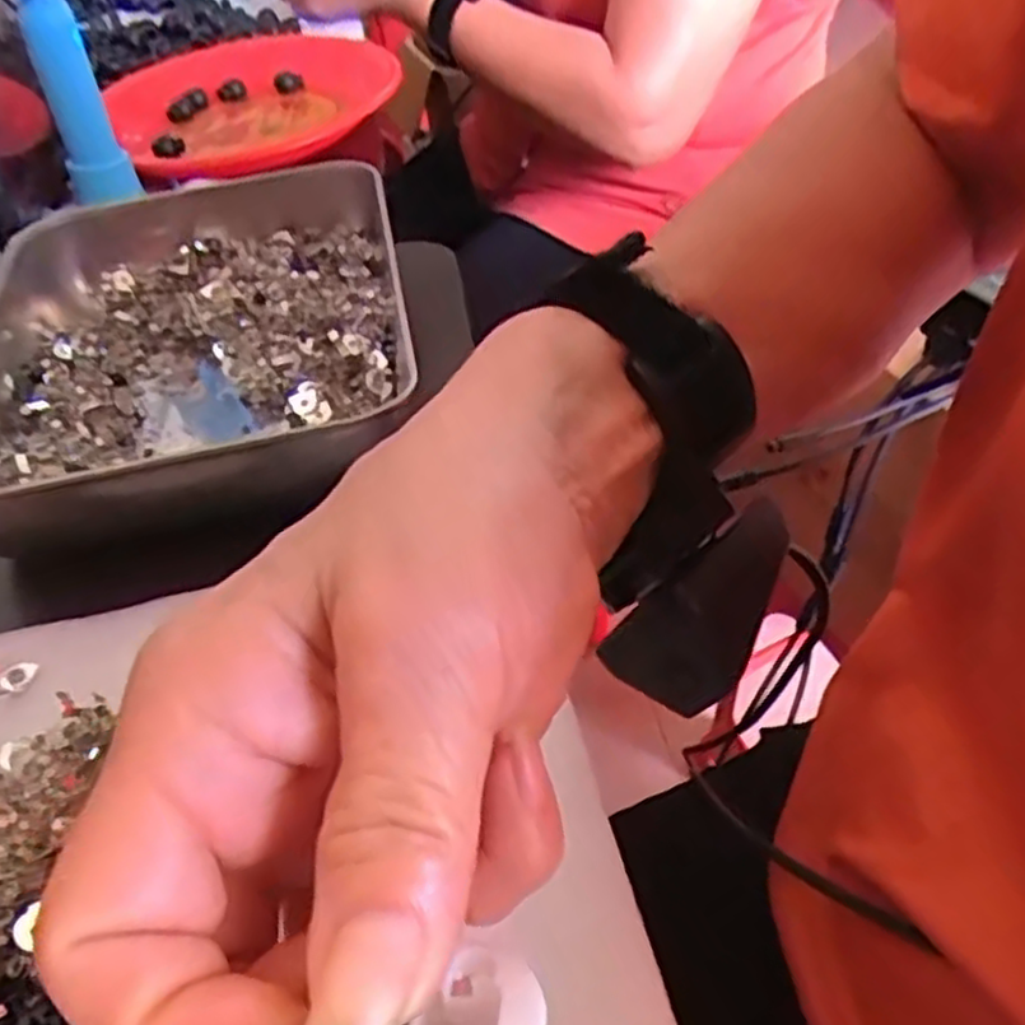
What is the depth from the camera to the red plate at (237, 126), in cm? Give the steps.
Edge pixels: (113, 130), (403, 72)
Actual size across the view: about 21.6 cm
Size in the image = sqrt((403 - 113)^2 + (130 - 72)^2) = 296 px
Focal length: about 900 px
Depth = focal length * actual size / size in the image = 900 * 21.6 / 296 = 65.7 cm
